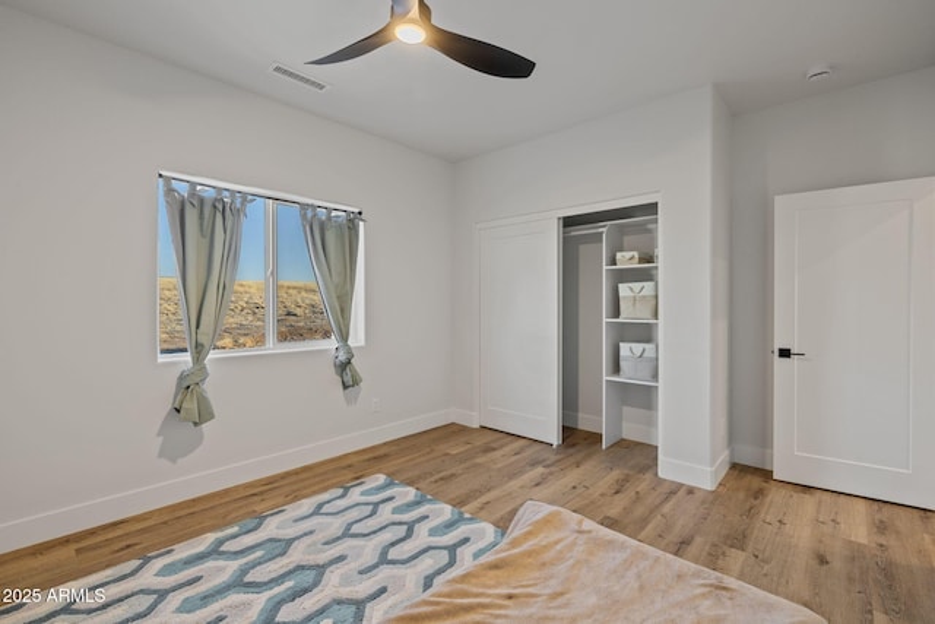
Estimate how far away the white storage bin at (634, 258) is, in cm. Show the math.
Endpoints: (614, 258), (654, 257)
True span ≈ 33.6 cm
Apparent span = √((654 − 614)² + (258 − 257)²) = 40 px
Focal length ≈ 430 px
Depth = focal length × true span / apparent span = 430 × 33.6 / 40 = 361.2 cm
